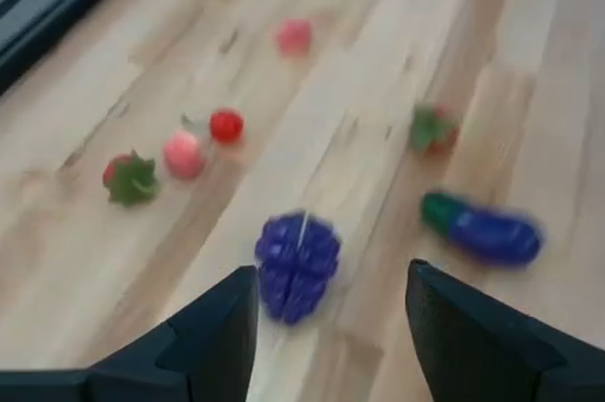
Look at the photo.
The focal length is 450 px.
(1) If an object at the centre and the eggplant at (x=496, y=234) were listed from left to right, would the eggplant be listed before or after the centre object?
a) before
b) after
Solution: b
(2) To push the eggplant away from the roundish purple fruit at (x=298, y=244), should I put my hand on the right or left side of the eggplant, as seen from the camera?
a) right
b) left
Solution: b
